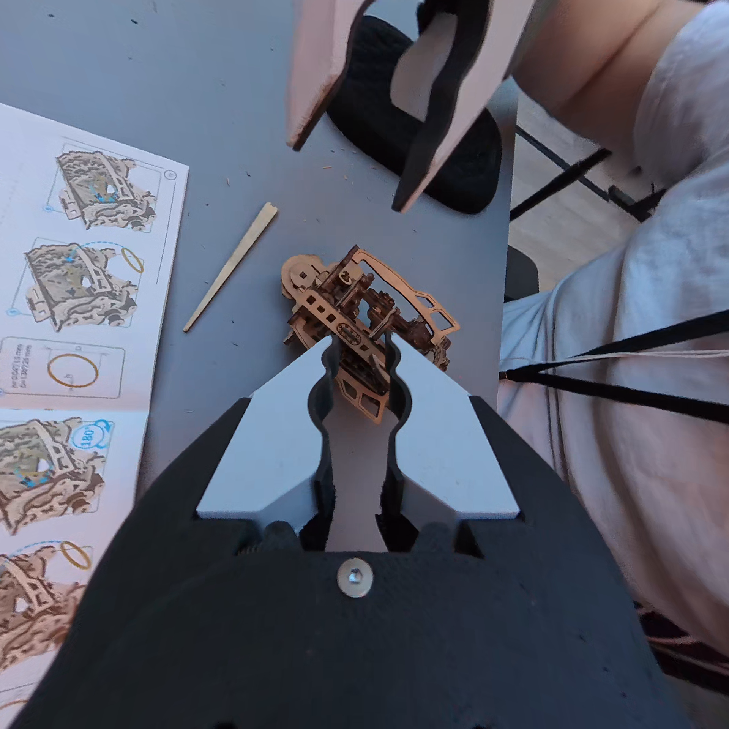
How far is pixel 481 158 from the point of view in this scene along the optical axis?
0.292 m

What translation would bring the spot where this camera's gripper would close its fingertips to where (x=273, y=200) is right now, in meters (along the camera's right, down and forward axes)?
(-0.063, -0.100, 0.061)

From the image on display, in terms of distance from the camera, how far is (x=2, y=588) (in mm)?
126

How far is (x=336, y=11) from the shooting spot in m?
0.090

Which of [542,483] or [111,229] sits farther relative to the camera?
[111,229]

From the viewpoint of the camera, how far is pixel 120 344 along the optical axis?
156 millimetres

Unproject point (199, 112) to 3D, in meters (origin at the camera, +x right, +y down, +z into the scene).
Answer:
(-0.108, -0.165, 0.200)

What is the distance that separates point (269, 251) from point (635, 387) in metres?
0.294

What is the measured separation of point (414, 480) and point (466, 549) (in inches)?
0.64

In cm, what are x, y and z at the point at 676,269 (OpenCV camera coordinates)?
(24.4, -7.4, 23.9)

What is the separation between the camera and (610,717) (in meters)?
0.037

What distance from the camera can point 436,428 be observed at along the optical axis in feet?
0.273

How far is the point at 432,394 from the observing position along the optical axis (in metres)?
0.096

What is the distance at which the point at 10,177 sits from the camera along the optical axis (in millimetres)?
152

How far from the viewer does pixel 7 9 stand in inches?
6.45

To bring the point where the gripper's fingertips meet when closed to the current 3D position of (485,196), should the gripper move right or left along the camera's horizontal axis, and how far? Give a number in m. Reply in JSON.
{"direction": "right", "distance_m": 0.114}

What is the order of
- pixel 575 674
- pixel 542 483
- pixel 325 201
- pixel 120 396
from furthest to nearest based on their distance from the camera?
pixel 325 201, pixel 120 396, pixel 542 483, pixel 575 674

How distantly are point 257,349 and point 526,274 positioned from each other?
1.656 feet

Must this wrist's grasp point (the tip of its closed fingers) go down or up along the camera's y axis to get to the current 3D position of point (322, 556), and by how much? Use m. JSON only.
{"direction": "down", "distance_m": 0.047}

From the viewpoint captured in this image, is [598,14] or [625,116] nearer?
[598,14]

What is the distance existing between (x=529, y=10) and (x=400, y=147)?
5.48 inches

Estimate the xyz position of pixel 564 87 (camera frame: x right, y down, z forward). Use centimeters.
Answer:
(20.2, -27.9, 30.8)

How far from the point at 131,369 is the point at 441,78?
19.6 centimetres

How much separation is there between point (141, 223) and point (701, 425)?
14.88 inches

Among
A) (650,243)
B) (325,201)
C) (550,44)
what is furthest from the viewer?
(550,44)

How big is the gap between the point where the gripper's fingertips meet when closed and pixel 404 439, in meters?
0.081
